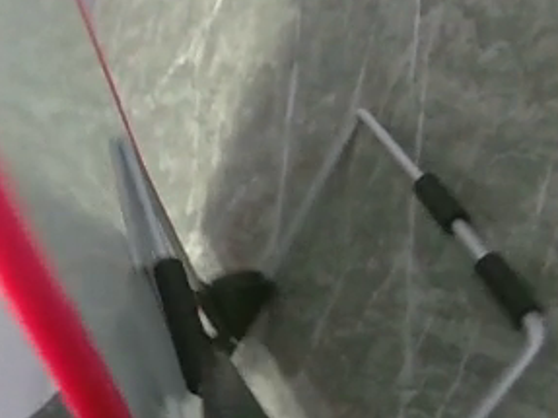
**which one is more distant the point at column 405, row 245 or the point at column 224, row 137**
the point at column 224, row 137

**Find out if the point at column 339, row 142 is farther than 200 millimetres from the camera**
yes

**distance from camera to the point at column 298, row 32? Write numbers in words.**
four hundred fifteen millimetres

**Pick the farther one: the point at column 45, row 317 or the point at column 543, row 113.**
the point at column 543, row 113

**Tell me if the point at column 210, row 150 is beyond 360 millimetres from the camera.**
yes

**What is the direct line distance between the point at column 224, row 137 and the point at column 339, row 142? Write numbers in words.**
one hundred thirty-one millimetres

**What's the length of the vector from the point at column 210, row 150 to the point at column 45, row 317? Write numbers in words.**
four hundred seventeen millimetres

